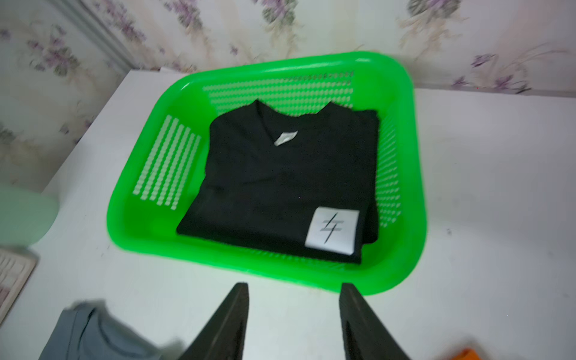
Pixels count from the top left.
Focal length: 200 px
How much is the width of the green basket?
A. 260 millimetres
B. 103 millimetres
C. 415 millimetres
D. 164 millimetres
A
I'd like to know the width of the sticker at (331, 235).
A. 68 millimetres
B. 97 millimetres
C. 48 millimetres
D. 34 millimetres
C
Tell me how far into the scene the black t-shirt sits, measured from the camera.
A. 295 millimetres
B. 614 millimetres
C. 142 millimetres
A
